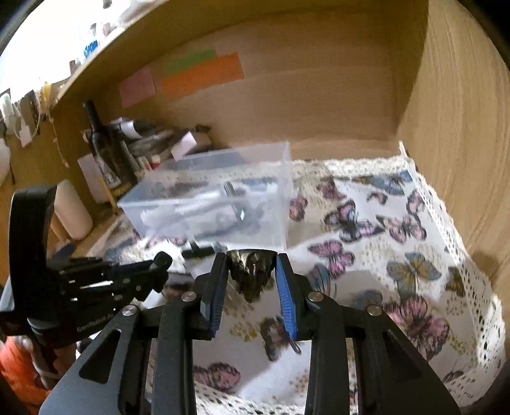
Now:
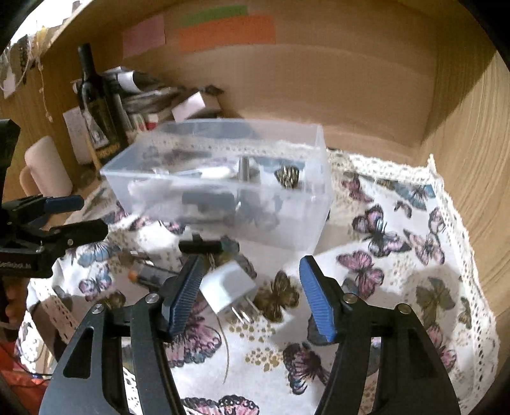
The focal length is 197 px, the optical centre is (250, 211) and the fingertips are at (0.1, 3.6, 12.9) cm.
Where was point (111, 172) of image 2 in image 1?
[126, 203]
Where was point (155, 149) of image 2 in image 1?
[161, 185]
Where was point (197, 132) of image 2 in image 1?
[193, 166]
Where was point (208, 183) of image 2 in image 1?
[204, 203]
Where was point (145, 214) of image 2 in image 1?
[156, 235]
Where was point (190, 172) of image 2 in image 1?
[190, 197]
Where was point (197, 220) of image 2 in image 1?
[197, 234]
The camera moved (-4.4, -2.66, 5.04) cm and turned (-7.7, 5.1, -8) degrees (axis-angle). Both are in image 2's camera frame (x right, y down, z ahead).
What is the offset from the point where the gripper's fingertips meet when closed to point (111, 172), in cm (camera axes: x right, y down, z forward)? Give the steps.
In image 1: (126, 203)
Lens distortion: too large to triangulate
Depth ≈ 18.3 cm
Right of the camera ≈ -16.0 cm
Down from the camera ≈ -4.5 cm
From the fingertips = (right, down, depth) - fingertips = (-16.0, -4.5, 18.3) - (0.1, 3.6, 12.9) = (-16.1, -8.1, 5.4) cm
Between the fingers? no
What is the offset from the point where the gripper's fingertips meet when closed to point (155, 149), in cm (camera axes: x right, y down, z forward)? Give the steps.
In image 1: (161, 185)
Lens distortion: too large to triangulate
Depth ≈ 29.1 cm
Right of the camera ≈ -15.8 cm
Down from the camera ≈ -10.3 cm
From the fingertips = (right, down, depth) - fingertips = (-15.8, -10.3, 29.1) - (0.1, 3.6, 12.9) = (-15.9, -13.9, 16.2) cm
Between the fingers? no
